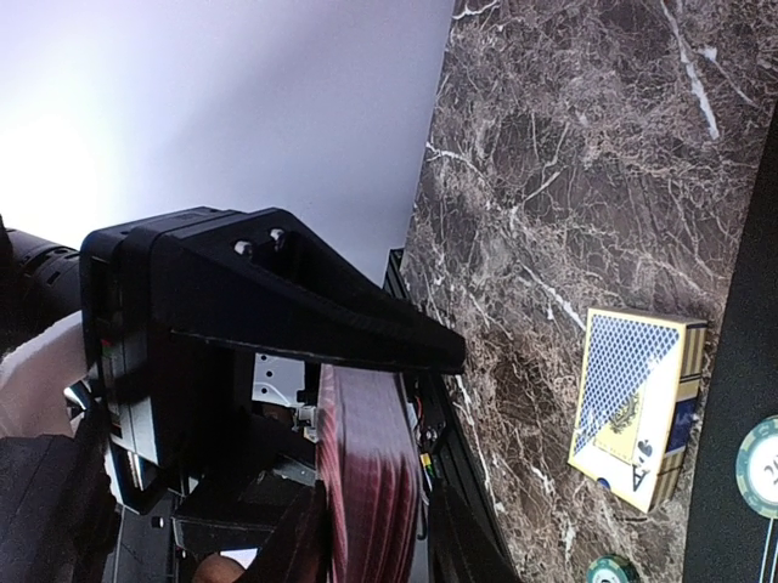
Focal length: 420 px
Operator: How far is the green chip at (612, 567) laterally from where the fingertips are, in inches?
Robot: 5.1 inches to the right or so.
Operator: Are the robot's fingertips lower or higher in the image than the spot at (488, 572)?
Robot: In the image, the robot's fingertips appear higher than the spot at (488, 572).
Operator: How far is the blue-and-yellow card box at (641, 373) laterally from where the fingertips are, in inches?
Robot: 4.7 inches to the right or so.
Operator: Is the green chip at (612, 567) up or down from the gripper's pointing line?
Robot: Move down.
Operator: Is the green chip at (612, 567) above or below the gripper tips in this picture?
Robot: The green chip at (612, 567) appears below the gripper tips in the picture.
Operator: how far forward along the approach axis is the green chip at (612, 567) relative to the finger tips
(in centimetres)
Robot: Close to 2.7 centimetres.
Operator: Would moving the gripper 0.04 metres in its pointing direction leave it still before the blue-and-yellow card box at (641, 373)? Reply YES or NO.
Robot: YES
